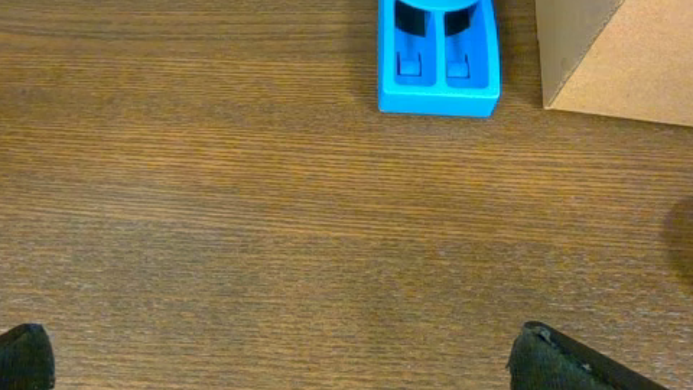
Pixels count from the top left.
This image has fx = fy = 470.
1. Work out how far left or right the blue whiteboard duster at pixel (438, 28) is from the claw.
72 millimetres right
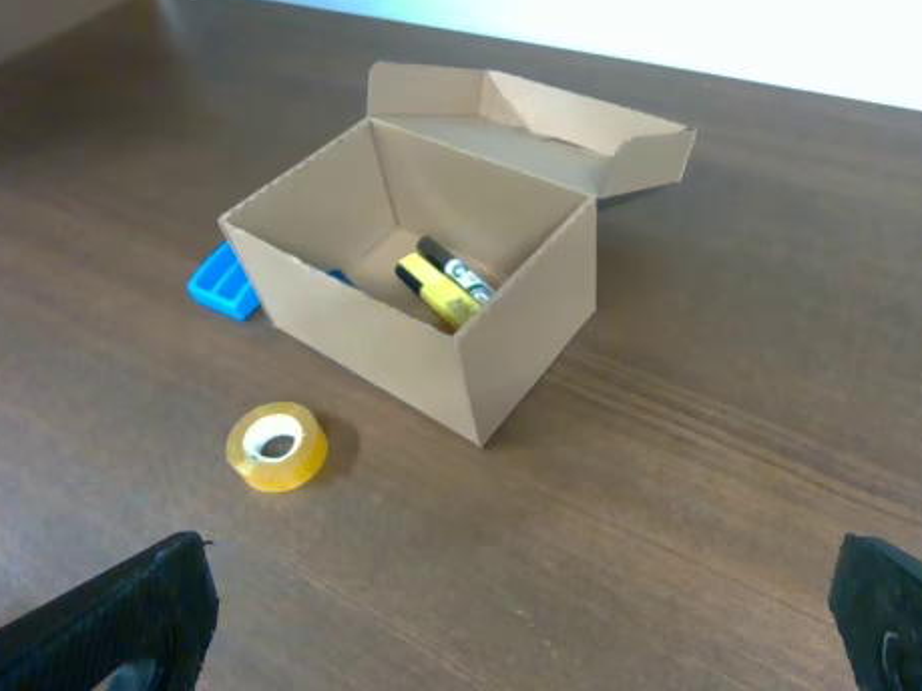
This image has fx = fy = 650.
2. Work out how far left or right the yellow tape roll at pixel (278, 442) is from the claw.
158 millimetres left
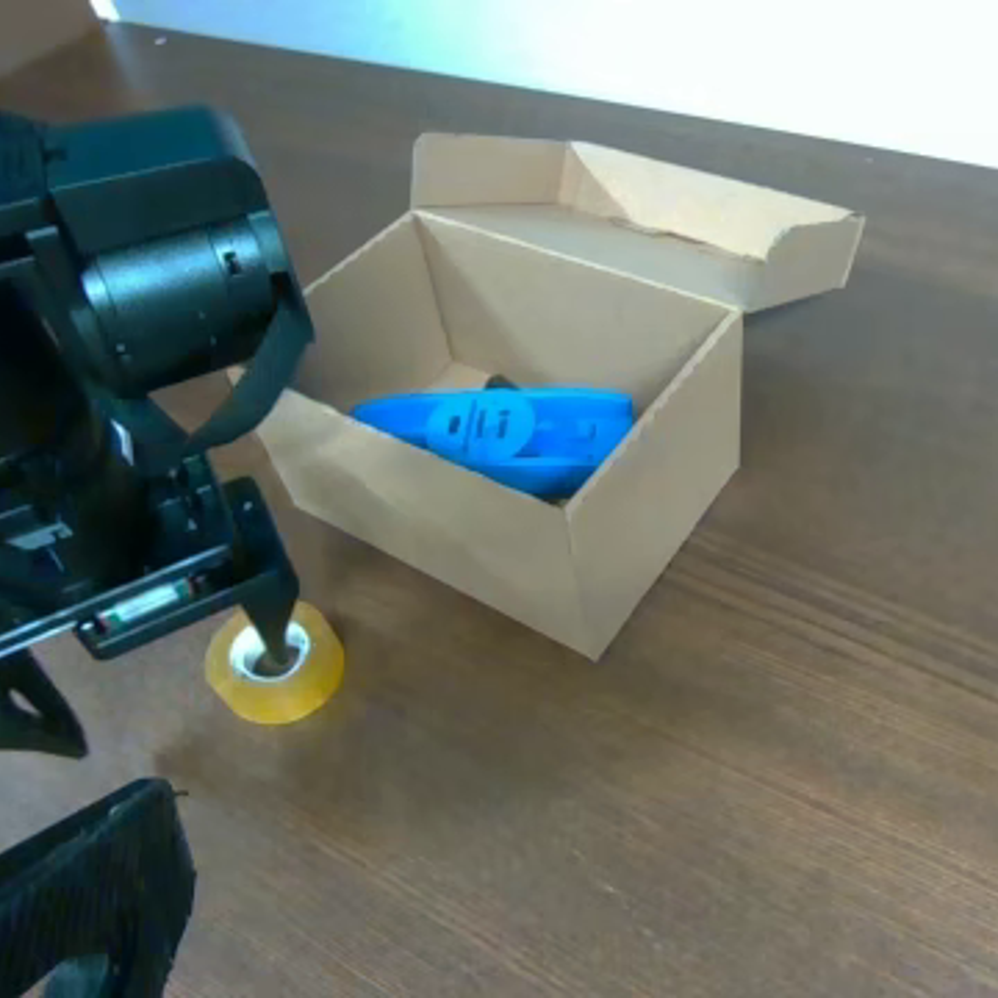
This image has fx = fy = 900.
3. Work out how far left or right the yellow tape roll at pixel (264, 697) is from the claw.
154 millimetres left
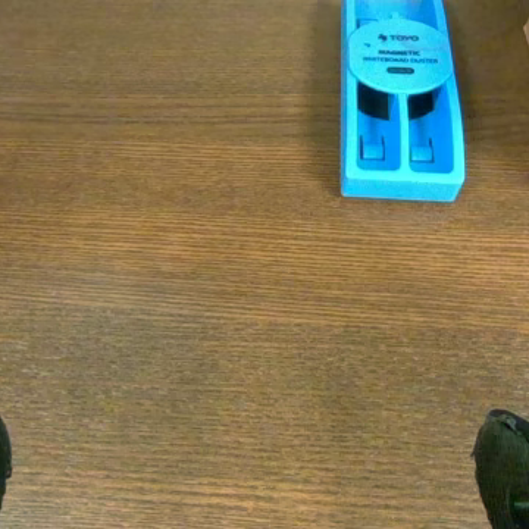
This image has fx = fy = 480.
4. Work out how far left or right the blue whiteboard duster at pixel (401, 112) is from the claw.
72 millimetres right
